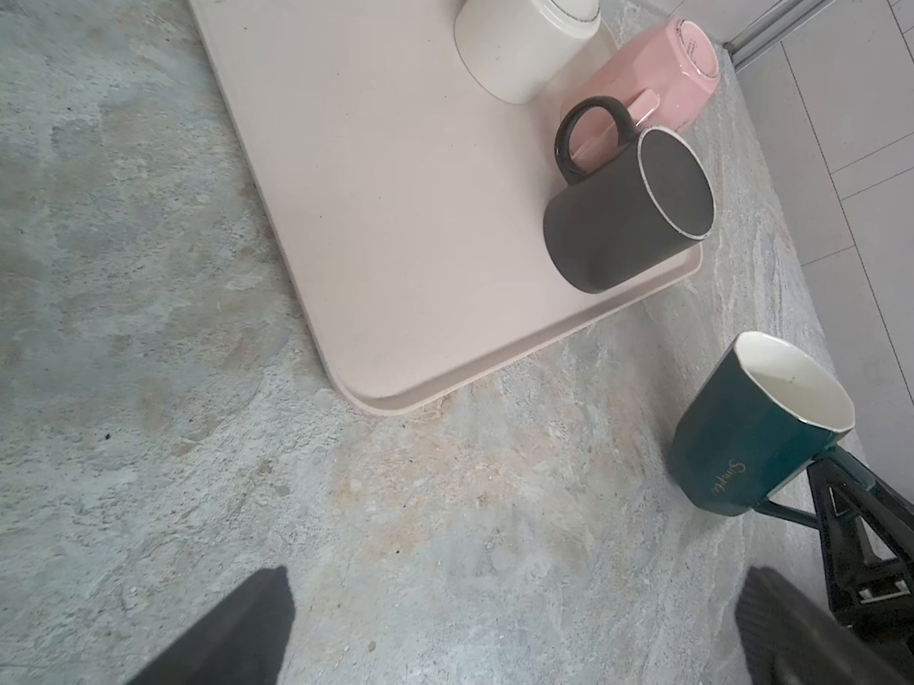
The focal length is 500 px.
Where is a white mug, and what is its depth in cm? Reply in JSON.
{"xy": [527, 22], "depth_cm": 34.1}
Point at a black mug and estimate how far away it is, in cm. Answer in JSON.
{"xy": [632, 212], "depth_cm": 32.2}
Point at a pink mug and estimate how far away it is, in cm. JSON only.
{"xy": [662, 75], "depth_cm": 36.5}
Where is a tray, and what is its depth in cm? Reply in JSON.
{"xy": [407, 177], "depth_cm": 32.3}
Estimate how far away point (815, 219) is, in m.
0.697
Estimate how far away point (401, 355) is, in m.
0.286
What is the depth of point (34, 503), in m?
0.186
